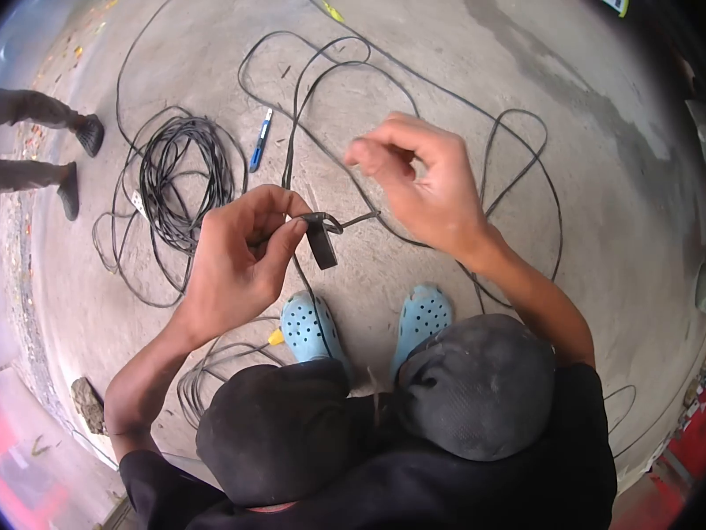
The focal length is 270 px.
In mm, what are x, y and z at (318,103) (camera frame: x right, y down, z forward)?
(-72, -357, 521)

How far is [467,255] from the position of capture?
19.8 centimetres

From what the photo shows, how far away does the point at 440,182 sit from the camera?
17.5 cm

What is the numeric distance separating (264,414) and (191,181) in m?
0.607

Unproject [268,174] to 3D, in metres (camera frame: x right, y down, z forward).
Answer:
(-0.182, -0.198, 0.554)

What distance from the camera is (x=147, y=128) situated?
20.94 inches

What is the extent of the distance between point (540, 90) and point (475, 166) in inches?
13.21

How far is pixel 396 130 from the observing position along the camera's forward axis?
17.3 cm

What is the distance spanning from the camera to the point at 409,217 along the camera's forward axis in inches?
7.46

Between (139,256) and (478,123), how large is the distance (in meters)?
0.943

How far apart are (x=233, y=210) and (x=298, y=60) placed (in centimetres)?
54.9

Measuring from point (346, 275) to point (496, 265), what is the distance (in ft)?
1.323

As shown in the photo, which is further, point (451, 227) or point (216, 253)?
point (451, 227)

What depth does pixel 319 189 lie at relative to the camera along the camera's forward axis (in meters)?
0.556

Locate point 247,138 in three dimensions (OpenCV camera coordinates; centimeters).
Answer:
(-23.6, -28.8, 53.7)

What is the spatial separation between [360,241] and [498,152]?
0.384 meters

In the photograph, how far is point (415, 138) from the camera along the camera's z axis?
170mm

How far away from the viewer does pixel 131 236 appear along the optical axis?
587mm

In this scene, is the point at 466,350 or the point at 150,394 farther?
the point at 150,394

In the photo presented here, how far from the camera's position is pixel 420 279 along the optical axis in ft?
1.896
